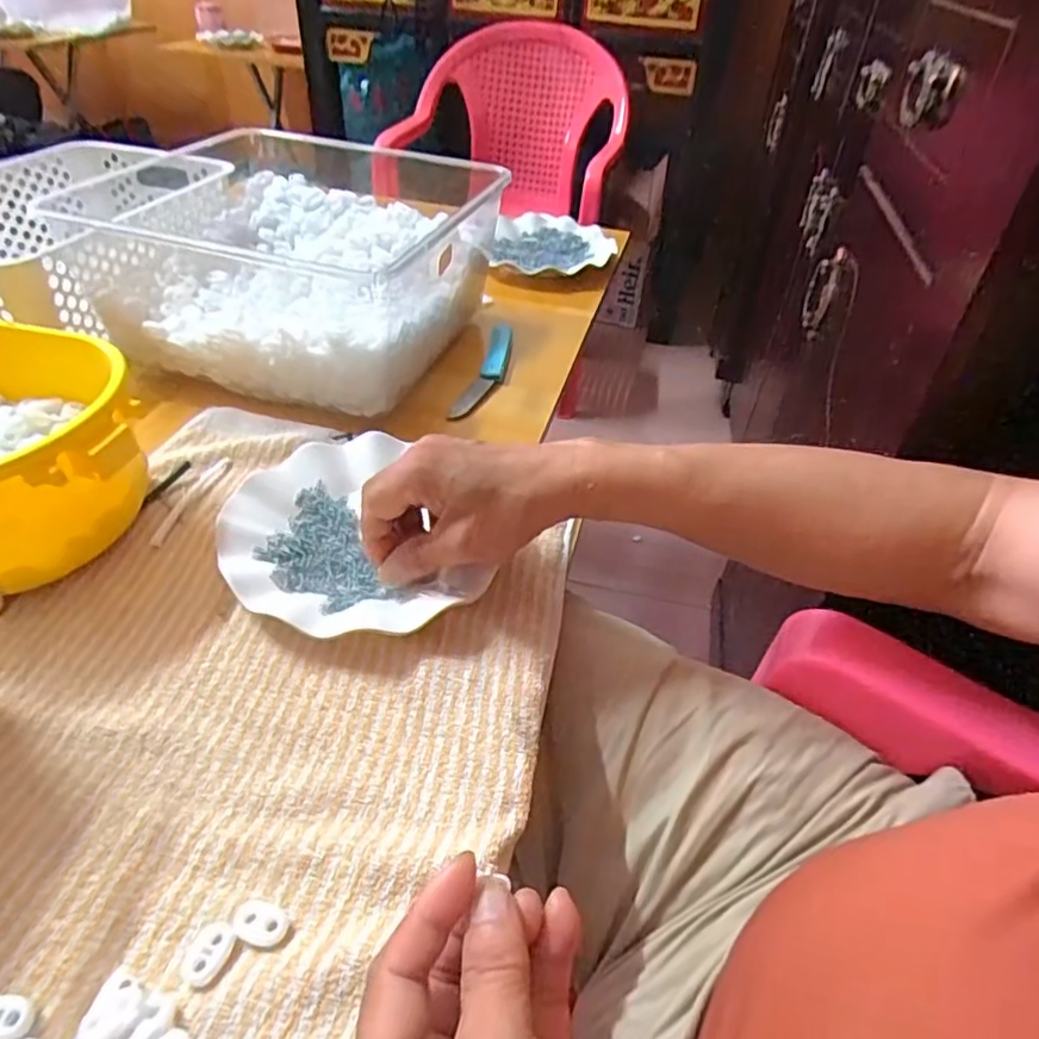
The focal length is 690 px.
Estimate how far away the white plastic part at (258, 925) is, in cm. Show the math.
Edges: (231, 923), (291, 923)
Real size ≈ 2.5 cm
Size in pixels = 291 − 231 = 60 px
Depth = focal length × real size / size in pixels = 690 × 2.5 / 60 = 28.8 cm
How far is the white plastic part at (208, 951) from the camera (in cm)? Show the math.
Edges: (227, 923), (188, 986)
Real size ≈ 3.0 cm
Size in pixels = √((227 − 188)² + (986 − 923)²) = 74 px
Depth = focal length × real size / size in pixels = 690 × 3.0 / 74 = 28.0 cm
